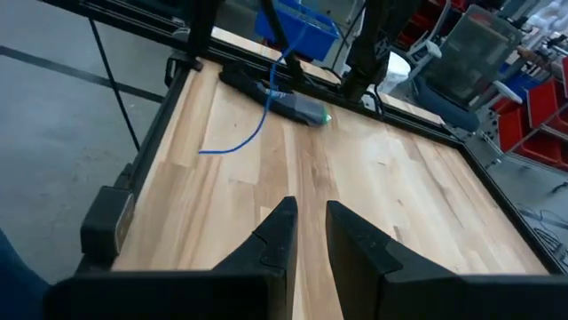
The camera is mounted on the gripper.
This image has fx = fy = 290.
Is distance camera to the spot at 495,47 smaller than 100 centimetres? Return a boolean. False
How far from the camera would you say the spot at 92,209 is? Use a full sentence. From the lens, the spot at 92,209 is about 23 centimetres away.
Under 500 centimetres from the camera, the spot at 529,36? Return a boolean. True
Tell me whether the spot at 497,230 is closer to the camera than the spot at 496,122. Return a boolean. True
Depth reading at the spot at 92,83? Tell me briefly. The scene depth at the spot at 92,83 is 151 centimetres.
Looking at this photo, what's the depth of the spot at 328,50? Use a full sentence. From the viewpoint of this photo, the spot at 328,50 is 203 centimetres away.
What's the 3D distance the spot at 92,209 to the spot at 495,47? Use a full sentence. Between the spot at 92,209 and the spot at 495,47, the distance is 264 centimetres.
